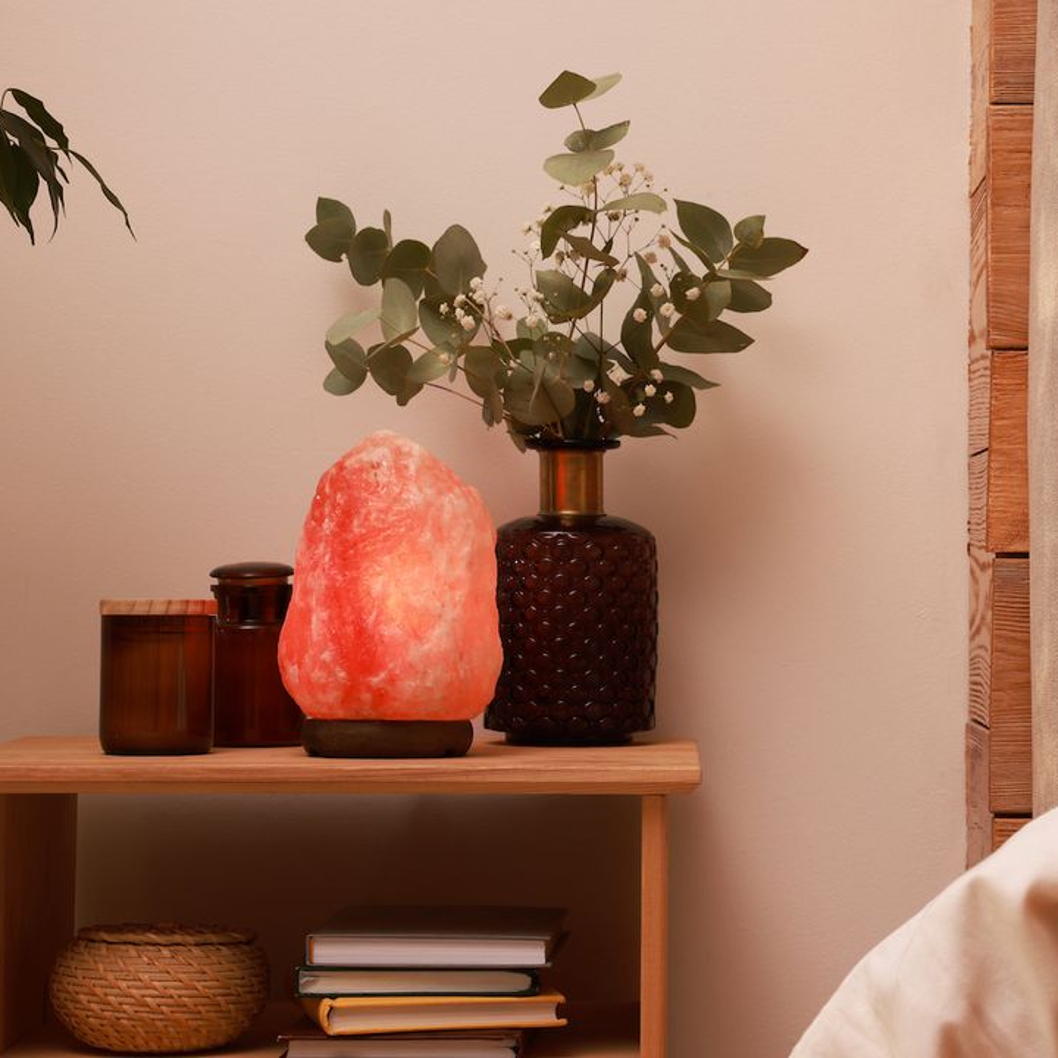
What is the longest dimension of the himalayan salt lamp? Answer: About 0.23 m, I think.
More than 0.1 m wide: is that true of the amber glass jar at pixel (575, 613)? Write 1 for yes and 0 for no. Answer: 1
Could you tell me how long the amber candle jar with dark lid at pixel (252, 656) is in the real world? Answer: Looks like 0.14 m.
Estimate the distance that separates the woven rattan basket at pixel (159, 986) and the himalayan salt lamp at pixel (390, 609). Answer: Around 0.31 m.
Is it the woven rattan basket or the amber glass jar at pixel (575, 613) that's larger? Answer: The amber glass jar wins.
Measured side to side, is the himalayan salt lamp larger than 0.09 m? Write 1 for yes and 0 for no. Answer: 1
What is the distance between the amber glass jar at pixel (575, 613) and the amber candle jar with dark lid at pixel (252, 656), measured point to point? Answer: Looks like 0.25 m.
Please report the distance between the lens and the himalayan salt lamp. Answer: About 1.53 m from the camera.
